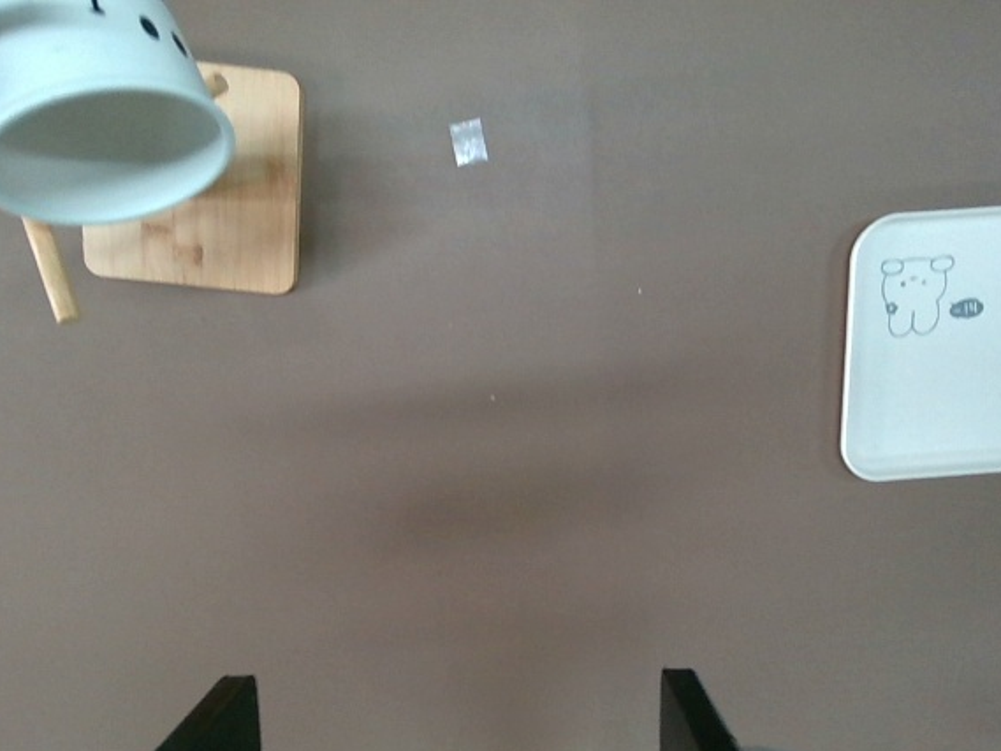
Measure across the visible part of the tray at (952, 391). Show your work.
Real size ≈ 21.8 cm
Edge pixels: (952, 211), (952, 475)
Size in the image = 475 - 211 = 264 px
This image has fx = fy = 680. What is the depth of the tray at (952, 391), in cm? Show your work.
Depth = focal length * real size / size in the image = 680 * 21.8 / 264 = 56.2 cm
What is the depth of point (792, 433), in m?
0.576
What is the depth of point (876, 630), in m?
0.625
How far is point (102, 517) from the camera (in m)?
0.581
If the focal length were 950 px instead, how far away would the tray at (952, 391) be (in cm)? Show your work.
Depth = focal length * real size / size in the image = 950 * 21.8 / 264 = 78.4 cm
